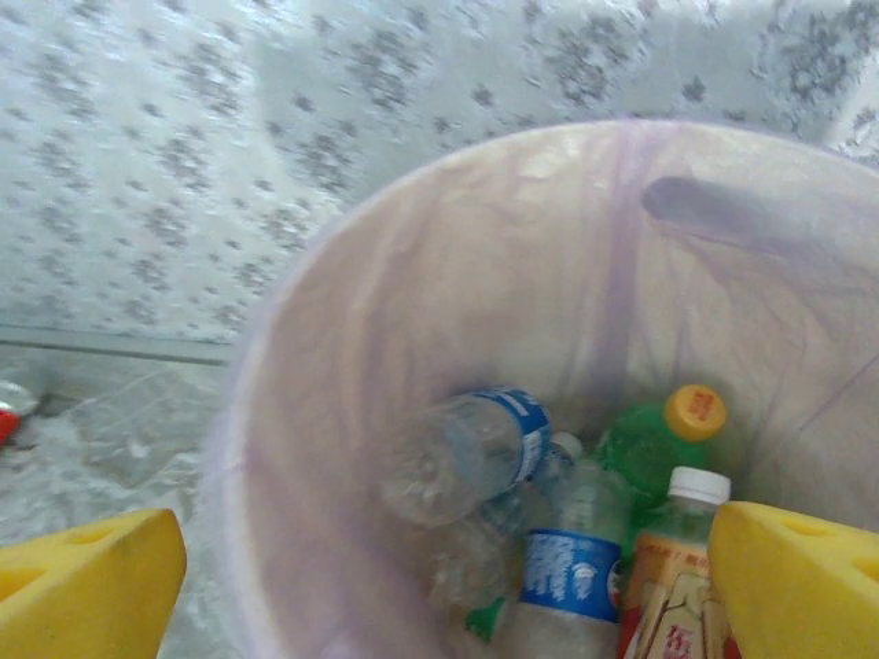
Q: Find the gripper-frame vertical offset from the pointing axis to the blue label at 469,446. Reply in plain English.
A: The TCP, moving up or down in the gripper's frame to center on the blue label at 469,446, needs to go 107 millimetres down.
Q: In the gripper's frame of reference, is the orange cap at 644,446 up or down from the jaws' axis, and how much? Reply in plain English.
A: For the arm to point straight at the orange cap at 644,446, its up/down shift in the end effector's frame is 134 millimetres down.
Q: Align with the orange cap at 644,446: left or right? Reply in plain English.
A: The lateral correction needed for the orange cap at 644,446 is to the right.
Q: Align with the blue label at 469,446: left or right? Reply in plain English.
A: The lateral correction needed for the blue label at 469,446 is to the right.
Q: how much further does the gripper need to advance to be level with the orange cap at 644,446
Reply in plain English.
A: The forward distance from the fingertips along the tool axis to the orange cap at 644,446 is 198 millimetres.
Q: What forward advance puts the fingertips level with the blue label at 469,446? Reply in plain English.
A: Along where the gripper points, the separation between its tips and the blue label at 469,446 is 164 millimetres.
